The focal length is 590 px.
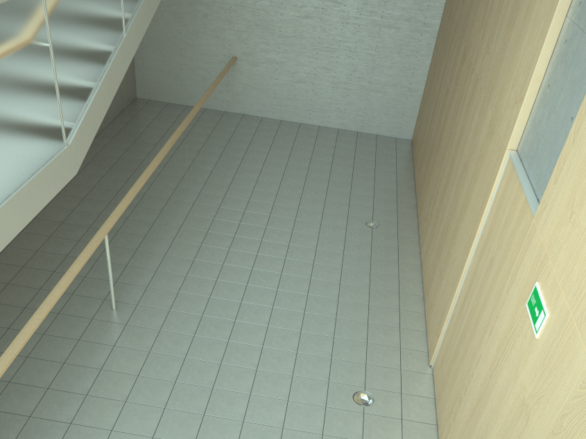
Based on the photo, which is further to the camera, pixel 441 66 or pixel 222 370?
pixel 441 66

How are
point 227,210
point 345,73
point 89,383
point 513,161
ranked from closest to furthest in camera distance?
point 513,161 < point 89,383 < point 227,210 < point 345,73

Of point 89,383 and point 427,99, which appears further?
point 427,99

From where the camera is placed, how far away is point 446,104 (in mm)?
7603

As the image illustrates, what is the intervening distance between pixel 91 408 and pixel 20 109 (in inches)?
85.4

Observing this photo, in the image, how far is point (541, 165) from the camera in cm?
381

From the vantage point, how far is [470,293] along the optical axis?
15.1 feet

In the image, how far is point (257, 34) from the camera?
10.2m

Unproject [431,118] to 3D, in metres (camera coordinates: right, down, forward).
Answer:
(1.88, -1.31, 8.70)

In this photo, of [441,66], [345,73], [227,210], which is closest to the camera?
[227,210]

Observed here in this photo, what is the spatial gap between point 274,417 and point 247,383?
0.45 metres

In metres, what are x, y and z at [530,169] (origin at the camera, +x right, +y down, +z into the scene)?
(1.52, -0.29, 4.00)

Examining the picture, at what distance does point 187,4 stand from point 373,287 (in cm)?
590

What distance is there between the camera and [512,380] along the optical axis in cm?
316

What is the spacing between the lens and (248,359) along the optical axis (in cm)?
516

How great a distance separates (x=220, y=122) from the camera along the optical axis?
1030cm

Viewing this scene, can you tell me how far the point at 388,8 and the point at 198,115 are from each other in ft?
10.9

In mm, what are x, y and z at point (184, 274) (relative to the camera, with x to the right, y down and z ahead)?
(-1139, 572, 6267)

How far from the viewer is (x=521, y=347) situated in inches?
124

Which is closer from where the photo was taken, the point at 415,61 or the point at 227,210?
the point at 227,210

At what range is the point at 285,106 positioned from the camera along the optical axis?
1062cm

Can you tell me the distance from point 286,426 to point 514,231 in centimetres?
221

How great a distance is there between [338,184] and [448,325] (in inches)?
154
